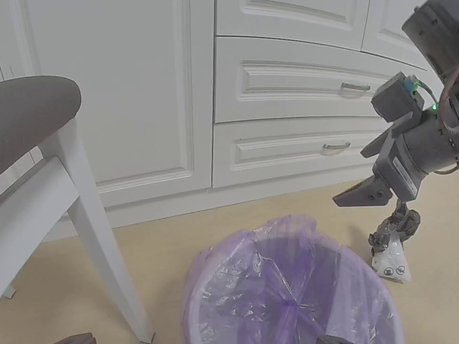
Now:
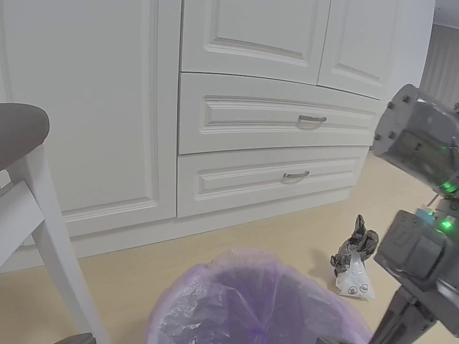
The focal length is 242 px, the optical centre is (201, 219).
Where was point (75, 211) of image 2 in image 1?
[110, 183]
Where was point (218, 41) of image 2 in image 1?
[255, 3]
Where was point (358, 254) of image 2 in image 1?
[398, 234]
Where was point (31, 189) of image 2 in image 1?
[64, 165]
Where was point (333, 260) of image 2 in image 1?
[372, 238]
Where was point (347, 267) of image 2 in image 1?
[386, 246]
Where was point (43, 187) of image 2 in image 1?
[77, 161]
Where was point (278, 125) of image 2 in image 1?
[319, 92]
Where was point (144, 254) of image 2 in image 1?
[179, 224]
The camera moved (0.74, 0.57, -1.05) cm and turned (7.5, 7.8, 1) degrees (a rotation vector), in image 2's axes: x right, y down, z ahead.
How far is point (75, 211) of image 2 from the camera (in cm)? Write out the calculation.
In image 1: (110, 183)
Lens distortion: too large to triangulate
Depth ≈ 53.0 cm
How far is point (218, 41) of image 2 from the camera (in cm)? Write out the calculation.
In image 1: (255, 3)
Lens distortion: too large to triangulate
Depth ≈ 43.4 cm
